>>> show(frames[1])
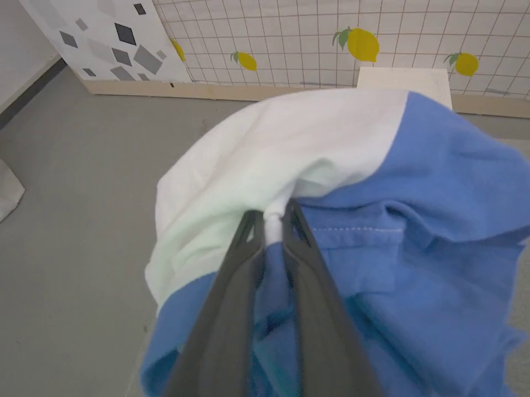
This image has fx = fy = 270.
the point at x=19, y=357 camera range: 25.0 inches
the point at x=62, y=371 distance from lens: 23.9 inches
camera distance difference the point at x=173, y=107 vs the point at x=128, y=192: 7.0 inches
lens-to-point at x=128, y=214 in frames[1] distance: 31.5 inches
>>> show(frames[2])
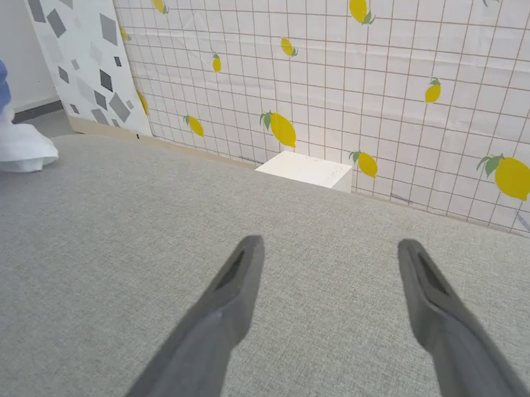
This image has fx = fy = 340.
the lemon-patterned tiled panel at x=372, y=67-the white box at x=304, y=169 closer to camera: the lemon-patterned tiled panel
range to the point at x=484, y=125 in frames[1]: 29.3 inches
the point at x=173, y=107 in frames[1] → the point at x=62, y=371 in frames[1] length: 34.2 inches
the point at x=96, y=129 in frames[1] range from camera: 40.9 inches
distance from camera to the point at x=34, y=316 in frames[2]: 9.4 inches
